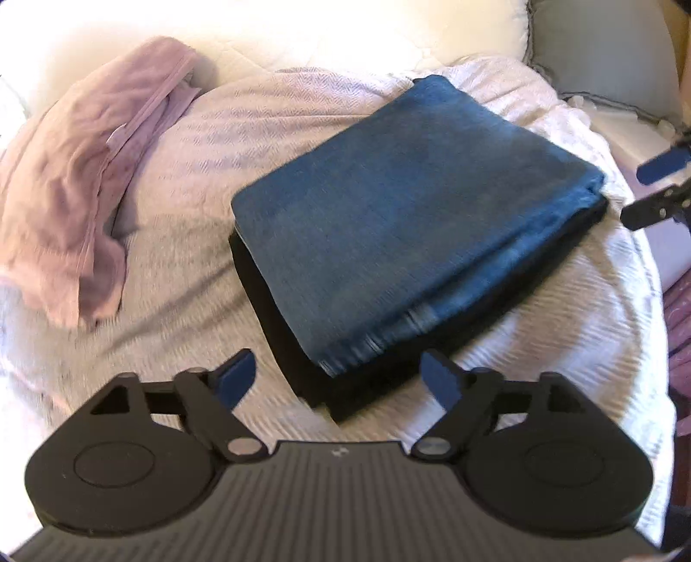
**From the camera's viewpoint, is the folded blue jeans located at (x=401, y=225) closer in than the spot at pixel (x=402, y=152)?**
yes

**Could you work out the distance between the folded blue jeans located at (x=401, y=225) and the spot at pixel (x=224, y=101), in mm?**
370 mm

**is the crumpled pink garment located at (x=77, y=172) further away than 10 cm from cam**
yes

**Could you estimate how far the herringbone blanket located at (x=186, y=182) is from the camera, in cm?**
37.8 cm

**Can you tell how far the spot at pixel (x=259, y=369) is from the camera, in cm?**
26.9 cm

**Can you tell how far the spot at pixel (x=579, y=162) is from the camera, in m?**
0.227 m

